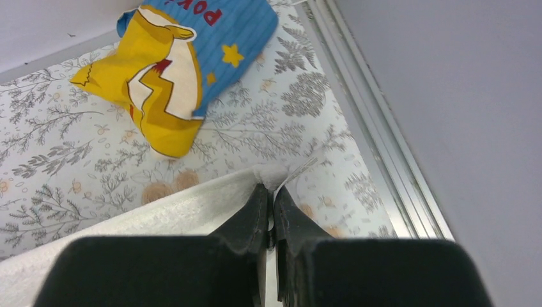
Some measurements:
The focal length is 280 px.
- the metal rail @ (374, 128) ↔ point (36, 118) distance: 44.7 cm.
- estimated depth of the metal rail @ (374, 128): 34.4 cm.
- measured depth of point (36, 118): 37.1 cm.
- camera range to point (142, 191): 33.5 cm.
- point (229, 202) depth estimate: 15.8 cm.
